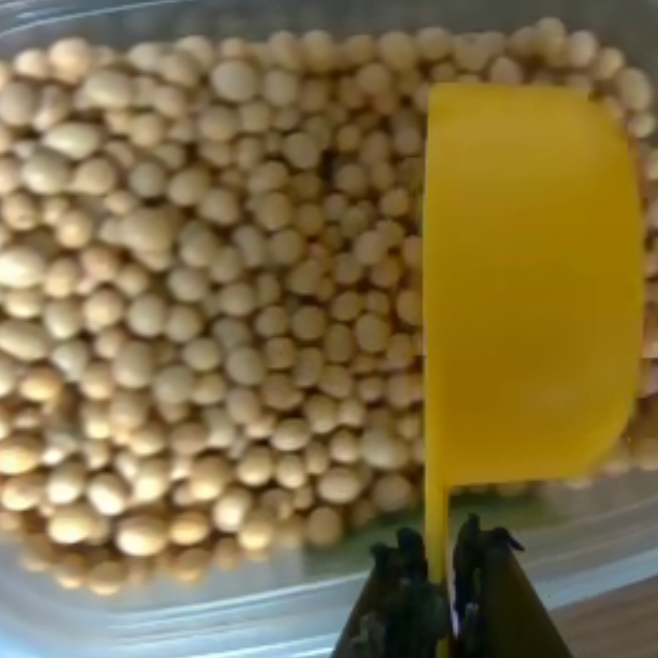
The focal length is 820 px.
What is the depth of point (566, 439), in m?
0.104
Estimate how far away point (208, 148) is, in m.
0.144
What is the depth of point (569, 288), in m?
0.101
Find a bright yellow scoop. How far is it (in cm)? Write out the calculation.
Position in the image: (554, 401)
Edges: (426, 331), (641, 331)
Size in pixels = 641 - 426 = 215 px
Physical size: about 2.8 cm
Distance = focal length * physical size / size in pixels = 820 * 2.8 / 215 = 10.7 cm
